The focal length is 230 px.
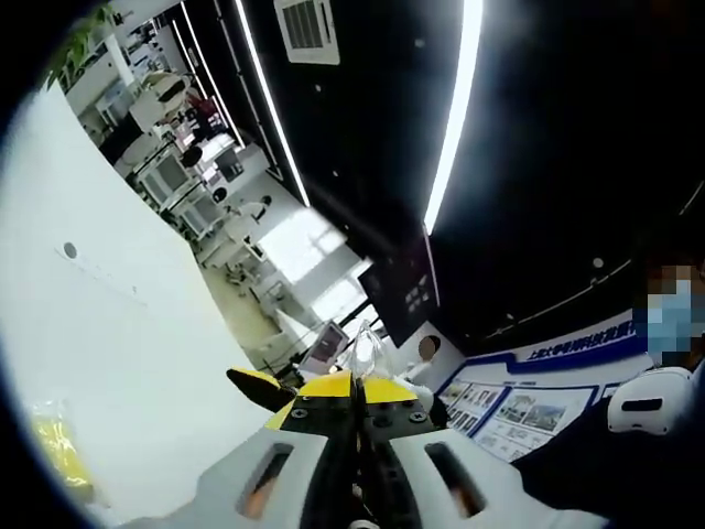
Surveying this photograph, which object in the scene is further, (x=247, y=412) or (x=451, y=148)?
(x=451, y=148)

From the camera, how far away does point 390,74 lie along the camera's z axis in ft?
5.619

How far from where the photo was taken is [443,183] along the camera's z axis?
1.871m

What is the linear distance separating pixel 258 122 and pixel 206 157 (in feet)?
5.419

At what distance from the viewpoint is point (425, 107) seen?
1802 mm

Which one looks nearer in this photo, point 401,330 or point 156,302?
point 156,302

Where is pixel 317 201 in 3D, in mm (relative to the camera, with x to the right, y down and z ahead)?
(-914, -1506, 5351)

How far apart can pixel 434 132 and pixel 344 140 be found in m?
1.567

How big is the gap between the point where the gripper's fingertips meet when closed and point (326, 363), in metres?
0.997

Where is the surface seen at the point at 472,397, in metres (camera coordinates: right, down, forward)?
(1.544, 1.768, 2.472)

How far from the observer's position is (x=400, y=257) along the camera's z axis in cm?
88.5

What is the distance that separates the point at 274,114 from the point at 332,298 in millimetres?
3927

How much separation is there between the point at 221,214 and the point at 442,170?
271.3 centimetres

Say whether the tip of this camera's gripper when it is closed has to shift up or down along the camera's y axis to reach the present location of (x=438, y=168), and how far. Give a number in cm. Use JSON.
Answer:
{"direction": "up", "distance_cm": 86.8}

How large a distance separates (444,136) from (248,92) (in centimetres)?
491.2

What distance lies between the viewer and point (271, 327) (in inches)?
175.18

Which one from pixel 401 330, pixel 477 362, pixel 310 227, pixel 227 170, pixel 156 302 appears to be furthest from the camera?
pixel 310 227

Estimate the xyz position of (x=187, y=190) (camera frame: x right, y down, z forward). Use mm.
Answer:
(-2526, -1117, 2701)

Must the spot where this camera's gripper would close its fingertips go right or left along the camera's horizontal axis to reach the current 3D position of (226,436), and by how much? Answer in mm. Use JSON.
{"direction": "left", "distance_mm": 262}

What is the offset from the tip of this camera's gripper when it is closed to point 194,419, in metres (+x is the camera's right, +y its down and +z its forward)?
(-0.302, 0.240, 0.161)

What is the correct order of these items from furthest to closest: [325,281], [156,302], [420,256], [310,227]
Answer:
[310,227] > [325,281] > [420,256] > [156,302]

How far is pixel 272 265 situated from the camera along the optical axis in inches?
198.74

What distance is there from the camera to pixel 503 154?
1530 millimetres

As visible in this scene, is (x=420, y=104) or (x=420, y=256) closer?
(x=420, y=256)

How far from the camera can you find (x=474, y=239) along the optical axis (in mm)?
2516

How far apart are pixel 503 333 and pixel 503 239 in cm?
171.1

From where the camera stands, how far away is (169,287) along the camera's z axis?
1.814 feet
